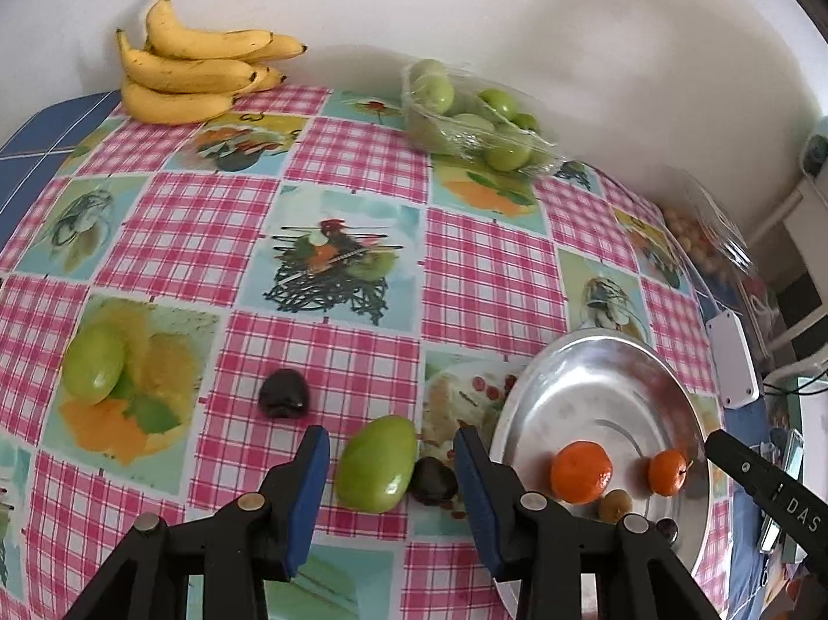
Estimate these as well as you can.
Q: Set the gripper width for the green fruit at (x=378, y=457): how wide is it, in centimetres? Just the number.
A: 3.5
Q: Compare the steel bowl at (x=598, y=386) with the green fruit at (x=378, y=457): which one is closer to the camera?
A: green fruit
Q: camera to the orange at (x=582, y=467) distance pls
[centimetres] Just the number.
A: 17.7
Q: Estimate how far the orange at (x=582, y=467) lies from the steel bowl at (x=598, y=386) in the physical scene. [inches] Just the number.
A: 3.4
